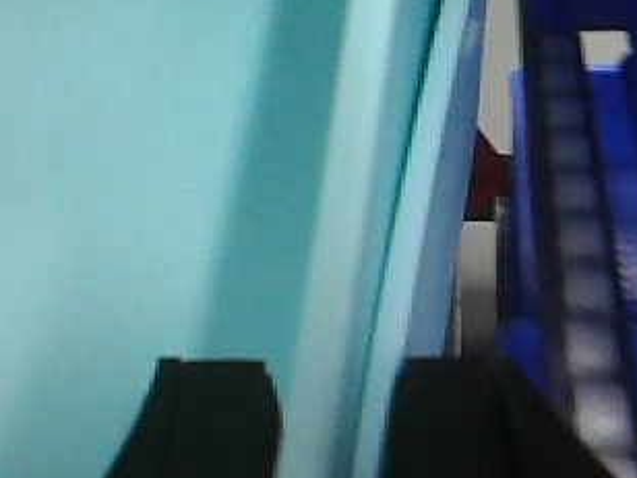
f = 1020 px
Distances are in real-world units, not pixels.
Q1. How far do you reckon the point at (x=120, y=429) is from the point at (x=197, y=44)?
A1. about 8.9 cm

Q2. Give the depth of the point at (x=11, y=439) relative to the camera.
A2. about 21.4 cm

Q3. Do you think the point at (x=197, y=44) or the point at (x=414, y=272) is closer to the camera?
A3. the point at (x=414, y=272)

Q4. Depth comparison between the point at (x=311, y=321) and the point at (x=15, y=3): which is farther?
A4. the point at (x=15, y=3)

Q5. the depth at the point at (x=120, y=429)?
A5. about 23.6 cm

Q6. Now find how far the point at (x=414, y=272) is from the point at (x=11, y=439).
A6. about 9.9 cm

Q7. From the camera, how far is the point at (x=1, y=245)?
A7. about 22.2 cm

